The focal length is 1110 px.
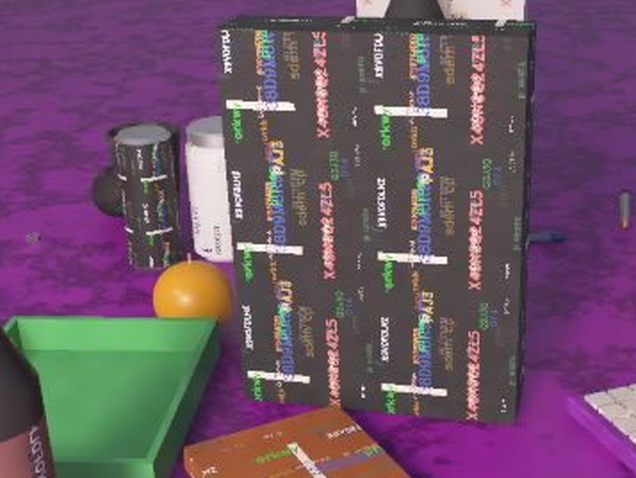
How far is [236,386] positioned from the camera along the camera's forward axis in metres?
0.868

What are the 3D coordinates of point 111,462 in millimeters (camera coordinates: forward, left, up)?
(717, 134, -145)

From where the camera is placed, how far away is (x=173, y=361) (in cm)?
90.6

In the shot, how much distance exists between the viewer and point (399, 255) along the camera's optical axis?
76.7 centimetres

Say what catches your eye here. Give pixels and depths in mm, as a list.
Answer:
- tray (102, 403): 846 mm

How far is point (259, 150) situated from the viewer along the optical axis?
2.518ft

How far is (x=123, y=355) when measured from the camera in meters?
0.919

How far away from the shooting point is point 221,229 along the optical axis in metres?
1.084

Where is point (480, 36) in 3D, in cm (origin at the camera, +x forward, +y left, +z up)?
(69.6, -10.2, 12.7)

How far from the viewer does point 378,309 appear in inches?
30.99

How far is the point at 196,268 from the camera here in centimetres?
93.2
